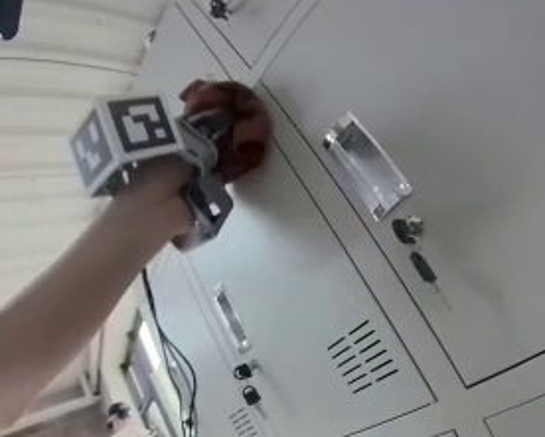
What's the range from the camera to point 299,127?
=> Close to 34.1 centimeters.
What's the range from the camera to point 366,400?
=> Close to 25.0 centimeters.
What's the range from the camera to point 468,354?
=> Close to 18.5 centimeters.
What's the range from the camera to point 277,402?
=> Close to 35.1 centimeters.
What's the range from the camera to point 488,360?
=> Close to 17.2 centimeters.
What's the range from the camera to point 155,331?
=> Close to 65.8 centimeters.
